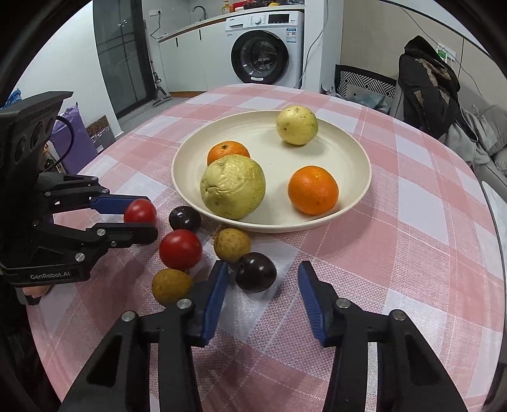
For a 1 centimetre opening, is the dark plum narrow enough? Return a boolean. false
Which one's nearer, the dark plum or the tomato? the dark plum
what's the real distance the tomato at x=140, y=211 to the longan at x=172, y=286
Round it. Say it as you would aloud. seven centimetres
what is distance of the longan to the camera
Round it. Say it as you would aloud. ten centimetres
